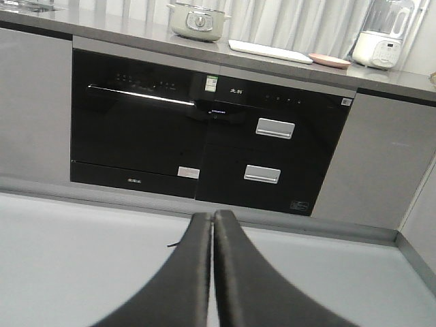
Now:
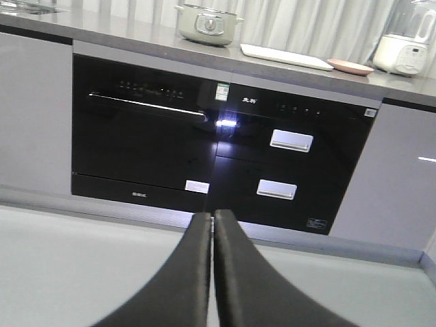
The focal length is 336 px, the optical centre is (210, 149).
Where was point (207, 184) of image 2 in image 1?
[197, 170]
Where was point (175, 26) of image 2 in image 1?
[167, 24]
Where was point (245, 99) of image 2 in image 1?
[232, 90]
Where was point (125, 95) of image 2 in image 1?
[121, 87]
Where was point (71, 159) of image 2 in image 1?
[71, 148]
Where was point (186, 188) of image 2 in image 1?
[178, 174]
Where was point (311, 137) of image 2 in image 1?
[293, 125]
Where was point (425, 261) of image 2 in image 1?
[399, 239]
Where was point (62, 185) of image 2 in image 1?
[61, 173]
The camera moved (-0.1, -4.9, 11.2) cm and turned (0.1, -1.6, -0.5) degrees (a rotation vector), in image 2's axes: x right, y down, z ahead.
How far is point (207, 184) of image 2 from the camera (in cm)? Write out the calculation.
Match in image 1: (197, 170)
Lens distortion: small
Corrected for the turn = (197, 170) rotated by (-0.1, 1.6, 0.5) degrees = (206, 171)
Shift in y = 171 - 184 = -13 px
Pixels from centre = 171 - 149 = 22 px
Depth = (focal length · move down - pixels from centre · move ahead) / shift = (336 · (-4.9) - 22 · 11.2) / (-13) = (-1646.4 - 246.4) / (-13) = -1892.8 / (-13) = 145.6 cm
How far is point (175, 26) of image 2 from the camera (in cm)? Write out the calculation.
Match in image 1: (167, 24)
Lens distortion: small
Corrected for the turn = (167, 24) rotated by (-0.1, 1.6, 0.5) degrees = (178, 25)
Shift in x = 178 - 175 = 3 px, too small to triangulate
Estimated depth ≈ 178.6 cm
